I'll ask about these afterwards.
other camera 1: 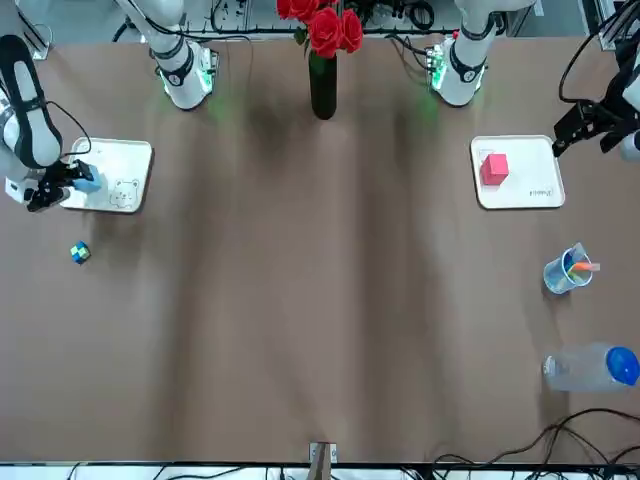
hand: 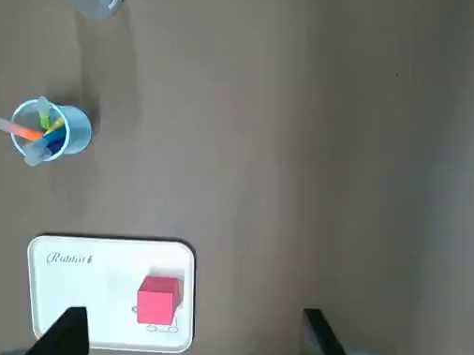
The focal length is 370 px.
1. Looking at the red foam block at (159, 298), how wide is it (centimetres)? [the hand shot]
~7.9 centimetres
